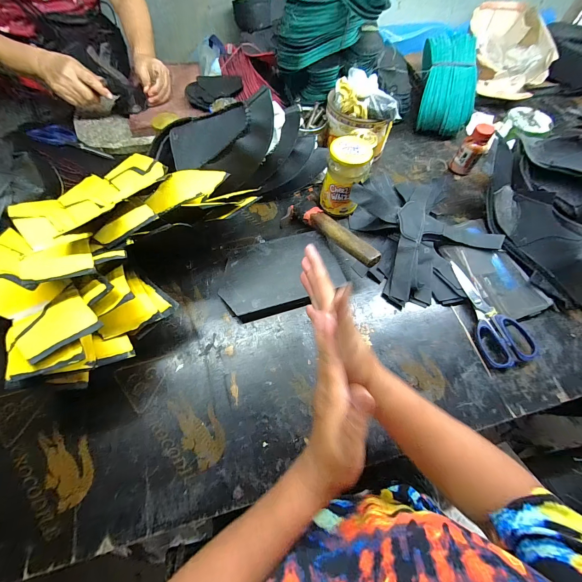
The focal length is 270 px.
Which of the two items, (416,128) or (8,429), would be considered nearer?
(8,429)

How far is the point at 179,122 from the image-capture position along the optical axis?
503mm

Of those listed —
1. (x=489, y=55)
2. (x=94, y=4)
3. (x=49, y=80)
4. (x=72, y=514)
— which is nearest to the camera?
(x=72, y=514)

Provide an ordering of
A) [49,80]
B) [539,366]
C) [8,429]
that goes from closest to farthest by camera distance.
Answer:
1. [8,429]
2. [539,366]
3. [49,80]

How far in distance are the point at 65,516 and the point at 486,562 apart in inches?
17.37

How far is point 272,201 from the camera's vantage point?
58.4 centimetres

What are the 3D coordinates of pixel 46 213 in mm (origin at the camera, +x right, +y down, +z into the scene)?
(-403, -127, 452)

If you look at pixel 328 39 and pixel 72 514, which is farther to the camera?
pixel 328 39

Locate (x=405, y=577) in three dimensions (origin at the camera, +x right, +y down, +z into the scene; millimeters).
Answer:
(83, 209, 201)

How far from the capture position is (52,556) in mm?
316

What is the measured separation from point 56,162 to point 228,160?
0.377 meters

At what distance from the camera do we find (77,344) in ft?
1.036

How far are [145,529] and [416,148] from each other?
2.890 feet

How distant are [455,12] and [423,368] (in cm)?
158.9

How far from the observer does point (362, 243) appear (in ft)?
1.508

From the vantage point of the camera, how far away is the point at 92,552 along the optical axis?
317 millimetres

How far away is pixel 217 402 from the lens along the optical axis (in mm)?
400

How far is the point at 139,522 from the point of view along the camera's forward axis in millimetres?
331

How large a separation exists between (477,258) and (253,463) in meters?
0.514

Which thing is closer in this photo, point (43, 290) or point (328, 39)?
point (43, 290)

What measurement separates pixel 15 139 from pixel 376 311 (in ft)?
2.672

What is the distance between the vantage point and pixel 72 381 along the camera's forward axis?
0.348 meters

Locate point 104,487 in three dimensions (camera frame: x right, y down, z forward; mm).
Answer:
(-237, 249, 348)
